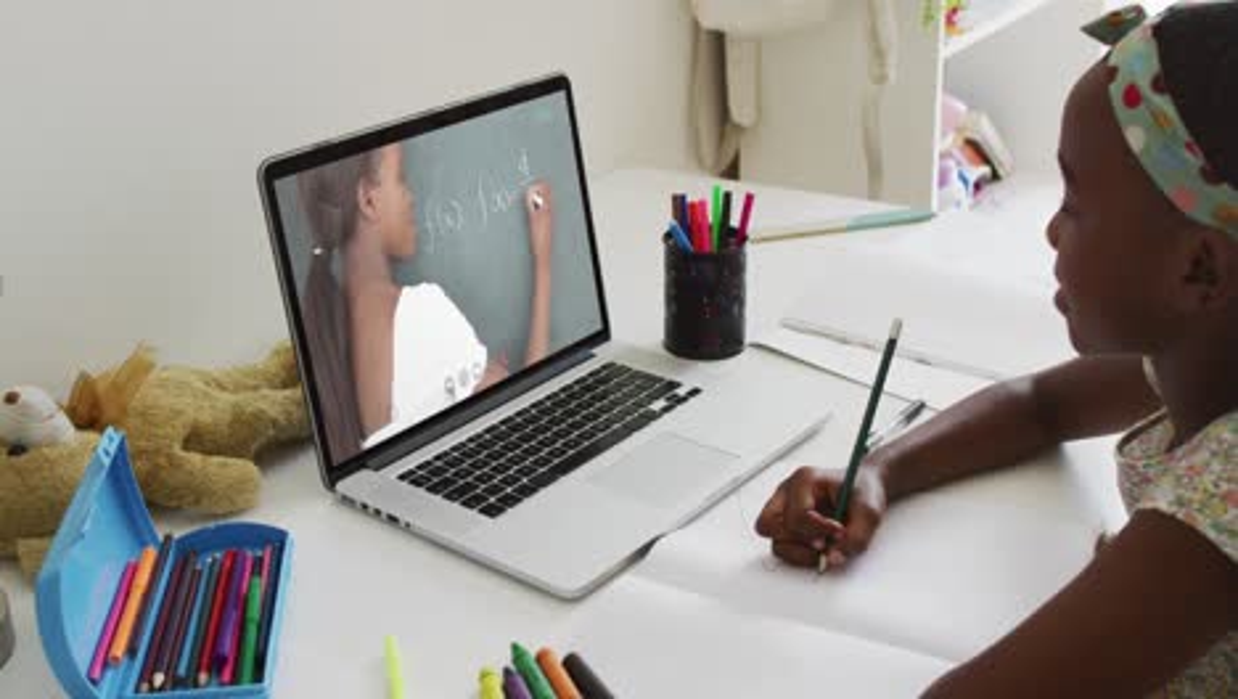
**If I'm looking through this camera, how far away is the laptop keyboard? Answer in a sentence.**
The camera is 1.51 metres from the laptop keyboard.

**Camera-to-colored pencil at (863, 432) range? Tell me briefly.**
Approximately 1.39 metres.

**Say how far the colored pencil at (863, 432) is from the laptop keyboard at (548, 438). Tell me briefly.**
Estimated: 0.26 metres.

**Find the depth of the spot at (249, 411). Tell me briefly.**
Close to 1.48 metres.

